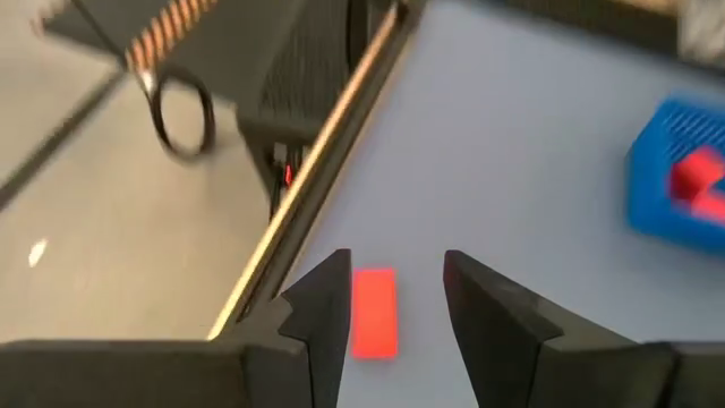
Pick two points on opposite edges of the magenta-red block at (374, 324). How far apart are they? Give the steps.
Actual size ≈ 6.3 cm
Edge pixels: (374, 269), (374, 359)
Size in pixels = 359 - 269 = 90 px
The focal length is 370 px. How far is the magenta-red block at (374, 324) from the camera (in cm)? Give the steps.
Depth = focal length · actual size / size in pixels = 370 · 6.3 / 90 = 25.9 cm
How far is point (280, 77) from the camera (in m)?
0.73
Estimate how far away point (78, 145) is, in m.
1.30
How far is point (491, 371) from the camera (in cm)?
7.6
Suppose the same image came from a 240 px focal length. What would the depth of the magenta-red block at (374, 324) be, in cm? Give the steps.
Depth = focal length · actual size / size in pixels = 240 · 6.3 / 90 = 16.8 cm
